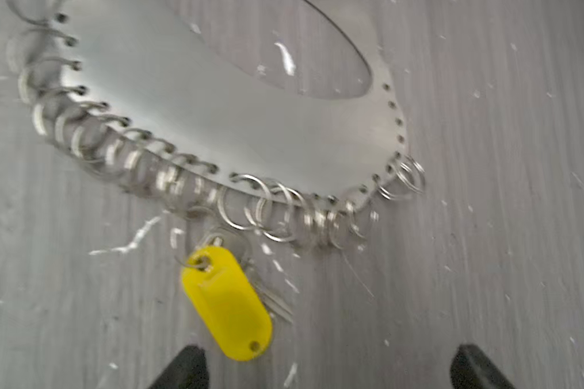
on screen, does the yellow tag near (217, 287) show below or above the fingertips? Above
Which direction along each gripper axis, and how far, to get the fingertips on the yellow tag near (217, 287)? Left 46mm, then down 33mm, then forward 56mm
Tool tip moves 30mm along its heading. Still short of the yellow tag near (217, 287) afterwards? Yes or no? Yes
